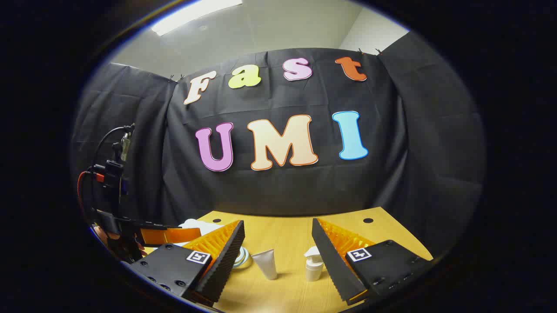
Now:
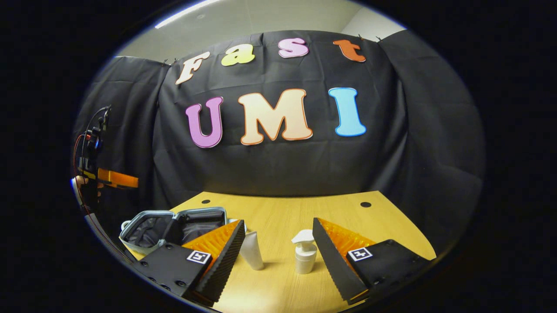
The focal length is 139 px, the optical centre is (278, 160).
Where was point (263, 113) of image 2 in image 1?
[271, 140]
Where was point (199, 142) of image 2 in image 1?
[210, 165]
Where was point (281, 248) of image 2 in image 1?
[292, 260]
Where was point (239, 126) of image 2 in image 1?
[248, 152]
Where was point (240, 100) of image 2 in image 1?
[249, 126]
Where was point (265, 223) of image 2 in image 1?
[276, 241]
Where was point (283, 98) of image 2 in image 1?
[290, 124]
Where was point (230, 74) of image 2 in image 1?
[238, 98]
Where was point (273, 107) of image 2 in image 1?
[281, 133]
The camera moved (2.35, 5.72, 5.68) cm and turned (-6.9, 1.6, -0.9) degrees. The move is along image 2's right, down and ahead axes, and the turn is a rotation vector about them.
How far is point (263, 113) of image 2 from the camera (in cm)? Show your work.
In image 1: (271, 140)
Lens distortion: too large to triangulate
Estimated depth ≈ 70.6 cm
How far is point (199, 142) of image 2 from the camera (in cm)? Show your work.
In image 1: (210, 165)
Lens distortion: too large to triangulate
Estimated depth ≈ 76.3 cm
